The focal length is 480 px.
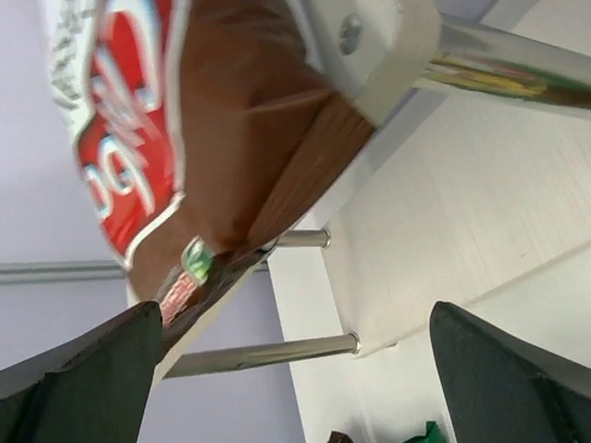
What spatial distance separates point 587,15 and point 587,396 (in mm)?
391

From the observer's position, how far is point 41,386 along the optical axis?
0.272 ft

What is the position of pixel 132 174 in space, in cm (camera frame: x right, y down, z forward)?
(-6.5, -1.9, 19.1)

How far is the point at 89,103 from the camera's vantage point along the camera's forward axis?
197 mm

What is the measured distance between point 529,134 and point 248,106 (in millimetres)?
357

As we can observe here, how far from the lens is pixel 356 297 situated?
2.082ft

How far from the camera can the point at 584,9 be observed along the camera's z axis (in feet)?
1.219

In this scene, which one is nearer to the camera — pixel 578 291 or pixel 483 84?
pixel 483 84

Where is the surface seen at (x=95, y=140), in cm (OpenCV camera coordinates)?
(-8.5, -3.4, 20.3)

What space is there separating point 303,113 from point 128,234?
0.118m

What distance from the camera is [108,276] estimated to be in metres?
0.917

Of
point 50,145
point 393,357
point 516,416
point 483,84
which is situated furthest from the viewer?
point 393,357

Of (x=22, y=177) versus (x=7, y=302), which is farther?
(x=7, y=302)

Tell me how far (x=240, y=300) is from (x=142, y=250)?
83.9cm

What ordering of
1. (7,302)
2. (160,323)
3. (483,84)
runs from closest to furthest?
(160,323) < (483,84) < (7,302)

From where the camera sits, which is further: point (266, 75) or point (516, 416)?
point (266, 75)

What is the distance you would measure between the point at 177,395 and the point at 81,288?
27.1 centimetres

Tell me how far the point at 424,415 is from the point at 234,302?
0.514 meters

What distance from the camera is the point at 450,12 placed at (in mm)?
499

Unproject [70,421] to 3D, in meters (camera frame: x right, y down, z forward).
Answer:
(-0.044, 0.039, 0.090)

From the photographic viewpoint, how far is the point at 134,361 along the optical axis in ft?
0.407

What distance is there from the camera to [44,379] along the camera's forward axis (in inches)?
3.37

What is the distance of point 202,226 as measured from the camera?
16.8 centimetres
